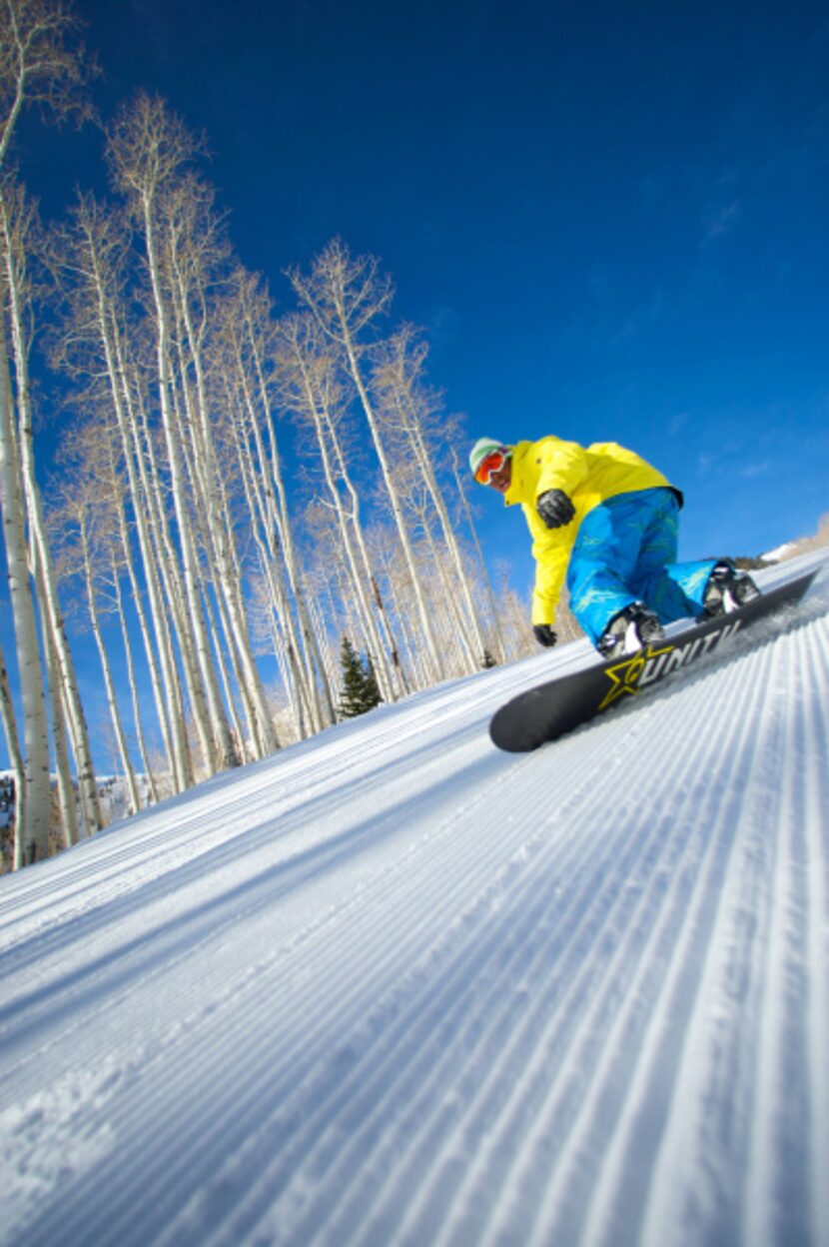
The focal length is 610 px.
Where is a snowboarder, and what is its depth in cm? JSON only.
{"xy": [606, 542], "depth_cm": 259.4}
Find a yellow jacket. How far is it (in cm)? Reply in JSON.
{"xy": [583, 494], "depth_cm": 270.0}
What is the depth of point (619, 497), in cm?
269.3
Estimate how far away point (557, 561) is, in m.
2.702
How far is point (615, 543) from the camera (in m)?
2.601
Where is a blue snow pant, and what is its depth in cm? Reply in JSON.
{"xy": [633, 562], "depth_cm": 267.7}
